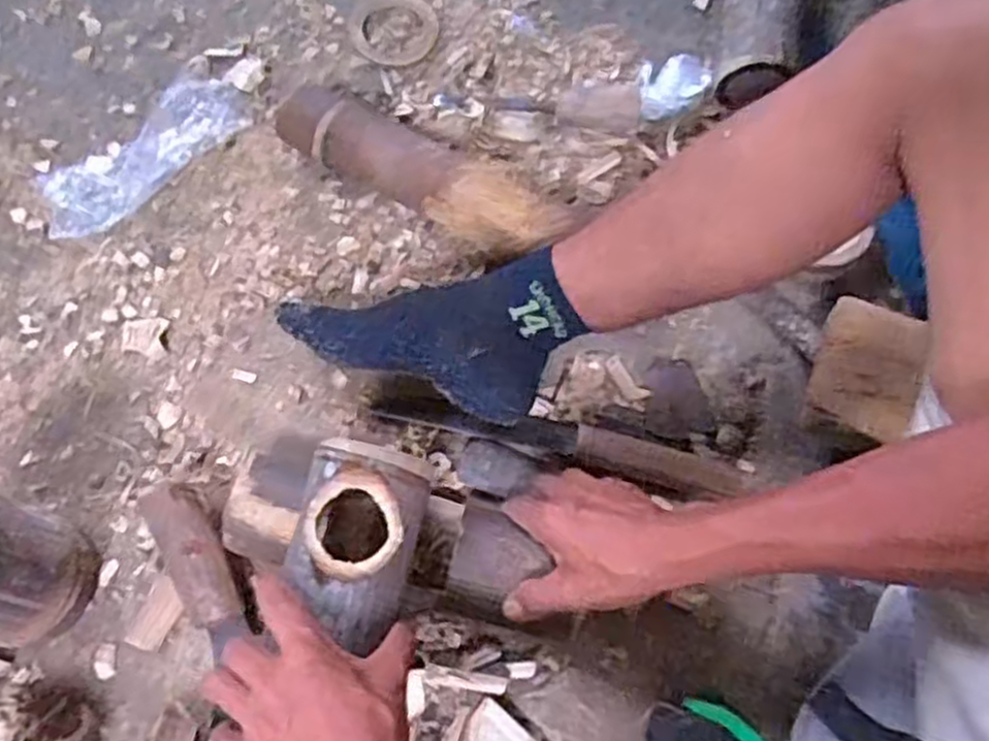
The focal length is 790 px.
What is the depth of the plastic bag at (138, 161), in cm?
78.2
